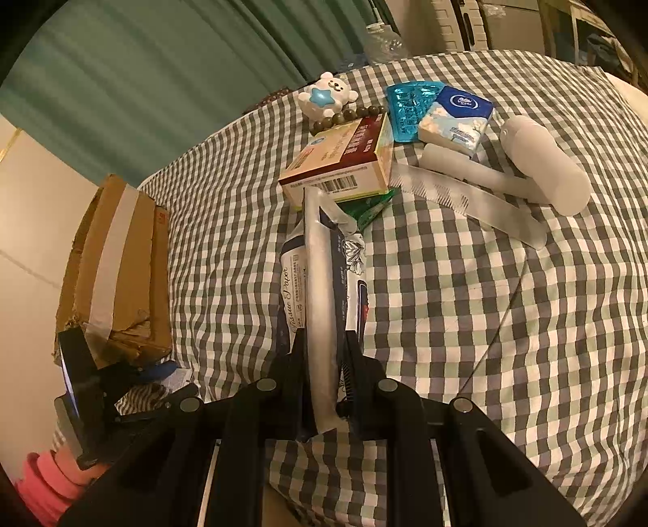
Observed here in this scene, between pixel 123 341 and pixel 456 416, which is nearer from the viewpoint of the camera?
pixel 456 416

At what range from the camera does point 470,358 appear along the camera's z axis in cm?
12.2

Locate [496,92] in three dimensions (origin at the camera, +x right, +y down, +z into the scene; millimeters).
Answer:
(181, -188, 162)

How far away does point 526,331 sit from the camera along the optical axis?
4.20 inches

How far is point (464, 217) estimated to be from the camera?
0.15m

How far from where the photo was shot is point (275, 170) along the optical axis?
0.870 ft

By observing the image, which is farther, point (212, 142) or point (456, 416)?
point (212, 142)

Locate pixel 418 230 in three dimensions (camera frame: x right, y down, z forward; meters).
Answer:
(0.066, -0.029, 0.164)

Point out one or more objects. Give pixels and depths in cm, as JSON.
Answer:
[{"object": "tissue paper pack", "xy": [320, 280], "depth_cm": 10.1}, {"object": "medicine box", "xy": [344, 162], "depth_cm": 13.7}]

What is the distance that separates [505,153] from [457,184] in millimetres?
59

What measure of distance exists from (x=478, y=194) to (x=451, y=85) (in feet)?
0.51

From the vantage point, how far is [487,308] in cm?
12.6

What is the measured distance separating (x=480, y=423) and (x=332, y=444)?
0.12 m

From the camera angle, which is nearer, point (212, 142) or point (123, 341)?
point (123, 341)

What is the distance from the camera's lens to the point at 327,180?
0.15 metres

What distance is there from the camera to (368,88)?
0.24 m

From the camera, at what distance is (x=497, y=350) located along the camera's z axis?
0.375 ft

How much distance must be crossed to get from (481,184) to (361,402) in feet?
0.56
